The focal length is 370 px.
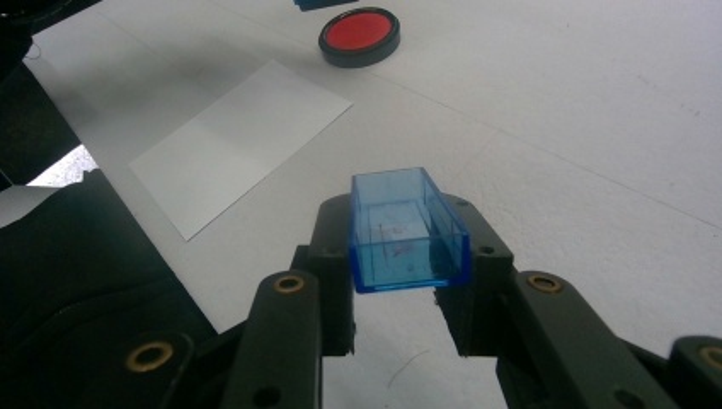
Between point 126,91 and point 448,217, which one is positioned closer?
point 448,217

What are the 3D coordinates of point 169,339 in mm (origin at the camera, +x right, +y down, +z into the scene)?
(-31, 22, 60)

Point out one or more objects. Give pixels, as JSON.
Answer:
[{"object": "clear blue stamp cap", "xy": [407, 229]}]

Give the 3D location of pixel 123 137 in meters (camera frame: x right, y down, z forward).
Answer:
(-0.199, -0.056, 0.309)

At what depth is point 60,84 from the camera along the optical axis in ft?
1.247

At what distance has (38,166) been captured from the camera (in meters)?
1.117

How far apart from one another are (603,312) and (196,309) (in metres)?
0.205

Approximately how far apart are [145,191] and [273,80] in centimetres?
13.3

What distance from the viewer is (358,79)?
290mm

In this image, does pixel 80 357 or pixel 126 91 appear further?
pixel 126 91

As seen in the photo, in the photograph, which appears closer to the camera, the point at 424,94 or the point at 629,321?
the point at 629,321

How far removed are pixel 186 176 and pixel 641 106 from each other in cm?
30.1

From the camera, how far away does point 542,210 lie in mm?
196

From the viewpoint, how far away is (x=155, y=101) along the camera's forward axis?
0.329 meters

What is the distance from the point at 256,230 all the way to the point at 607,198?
0.197 meters

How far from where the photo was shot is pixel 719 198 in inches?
7.11

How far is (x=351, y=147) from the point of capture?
250 mm

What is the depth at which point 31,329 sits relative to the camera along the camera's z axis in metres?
0.207
